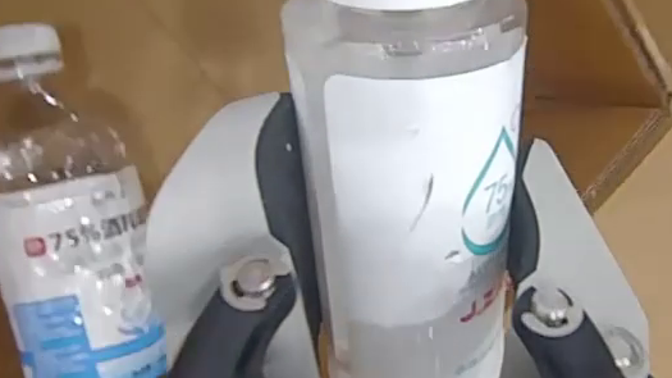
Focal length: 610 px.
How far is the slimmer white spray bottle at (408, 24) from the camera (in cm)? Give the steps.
Real size ≈ 4.1 cm
Endpoints: (286, 40), (525, 10)
Apparent size = √((525 − 286)² + (40 − 10)²) = 241 px
Depth = focal length × real size ÷ apparent size = 610 × 4.1 ÷ 241 = 10.4 cm
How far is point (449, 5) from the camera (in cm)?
9.8
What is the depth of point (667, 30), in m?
0.228
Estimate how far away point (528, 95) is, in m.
0.313
